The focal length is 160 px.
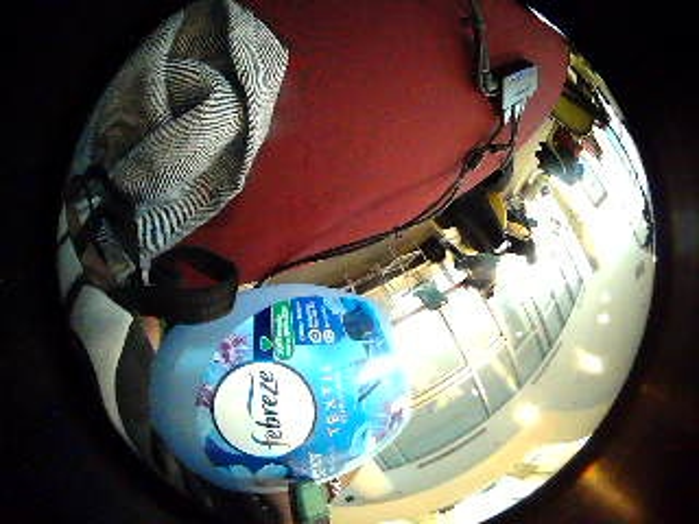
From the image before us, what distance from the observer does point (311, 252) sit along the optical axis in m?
0.201

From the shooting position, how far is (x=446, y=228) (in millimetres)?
858
